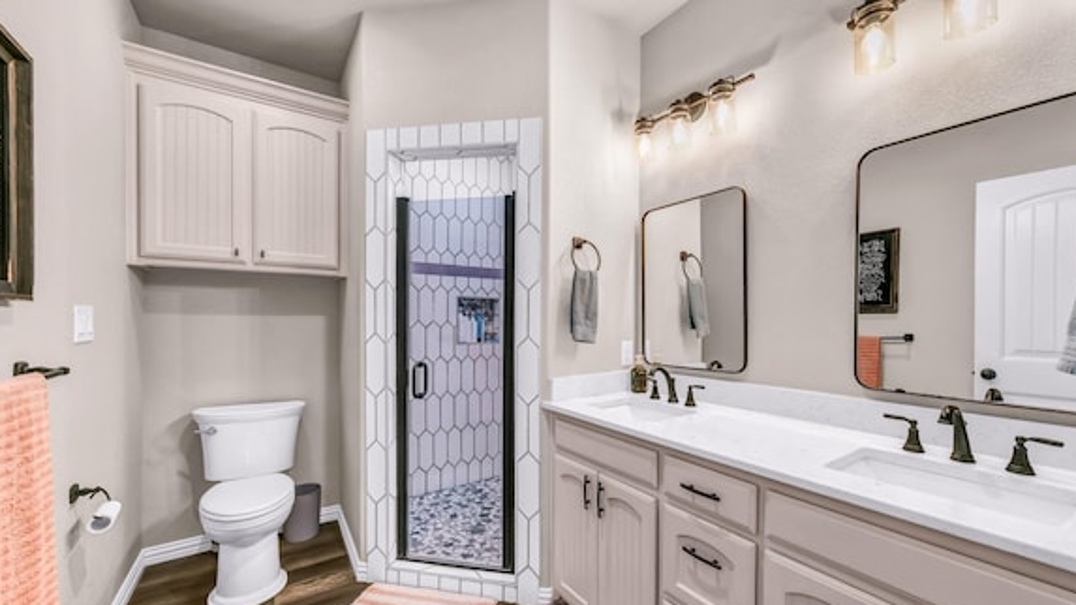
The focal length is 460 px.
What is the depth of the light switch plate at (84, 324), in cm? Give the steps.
Endpoints: (83, 304), (83, 343)
Actual span ≈ 13.6 cm
Span in the image = 343 - 304 = 39 px
Depth = focal length · actual span / span in the image = 460 · 13.6 / 39 = 160.4 cm
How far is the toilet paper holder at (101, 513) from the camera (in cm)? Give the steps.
Endpoints: (68, 506), (122, 506)
Actual span ≈ 17.8 cm
Span in the image = 122 - 68 = 54 px
Depth = focal length · actual span / span in the image = 460 · 17.8 / 54 = 151.6 cm
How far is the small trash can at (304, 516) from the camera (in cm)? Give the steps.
Endpoints: (304, 482), (301, 542)
Actual span ≈ 34.0 cm
Span in the image = √((304 - 301)² + (542 - 482)²) = 60 px
Depth = focal length · actual span / span in the image = 460 · 34.0 / 60 = 260.7 cm
